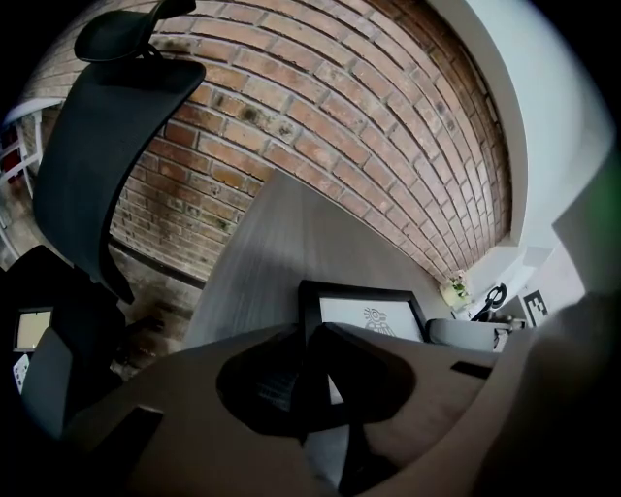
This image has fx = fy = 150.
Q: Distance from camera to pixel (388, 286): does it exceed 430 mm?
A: No
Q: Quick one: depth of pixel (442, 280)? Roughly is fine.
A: 846 mm
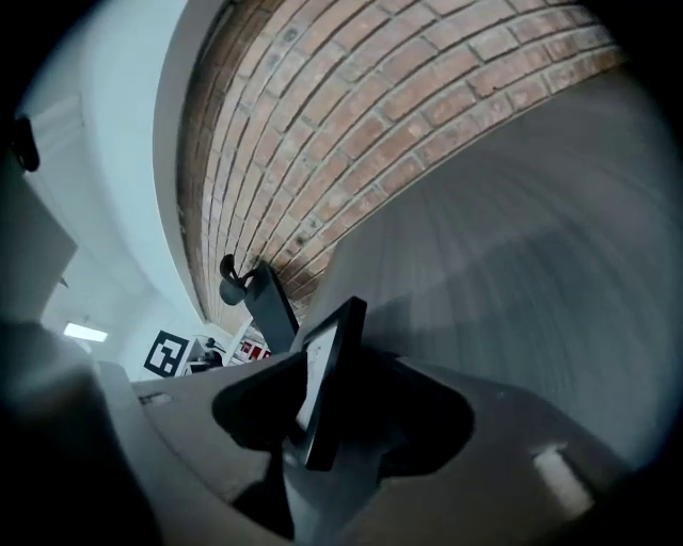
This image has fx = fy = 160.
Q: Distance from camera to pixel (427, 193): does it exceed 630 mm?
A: No
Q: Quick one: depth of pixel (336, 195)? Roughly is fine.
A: 407 mm
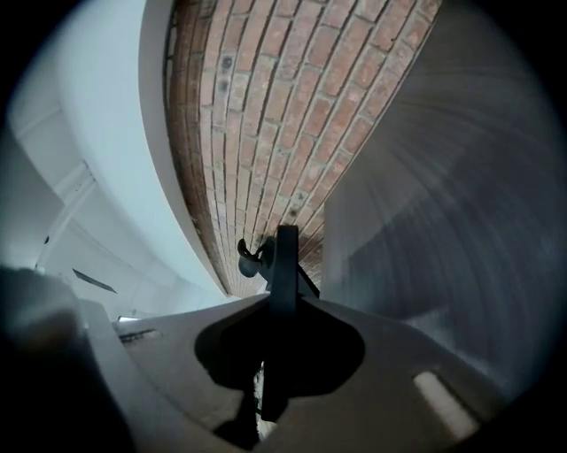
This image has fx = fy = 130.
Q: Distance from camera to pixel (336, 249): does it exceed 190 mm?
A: Yes
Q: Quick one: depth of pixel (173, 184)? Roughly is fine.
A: 516 mm
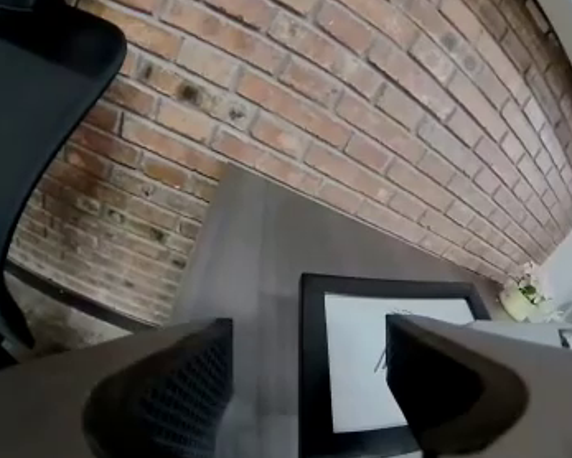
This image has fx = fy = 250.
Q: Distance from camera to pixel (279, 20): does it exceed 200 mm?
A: Yes
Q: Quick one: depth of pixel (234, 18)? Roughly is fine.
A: 333 mm
